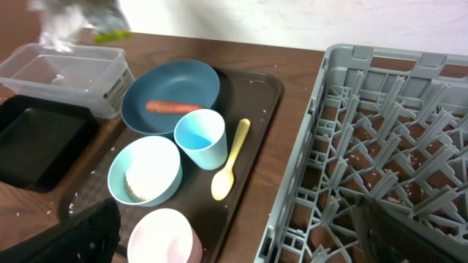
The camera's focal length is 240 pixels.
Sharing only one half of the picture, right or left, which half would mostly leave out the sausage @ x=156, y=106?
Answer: Right.
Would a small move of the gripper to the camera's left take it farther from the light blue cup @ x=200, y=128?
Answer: No.
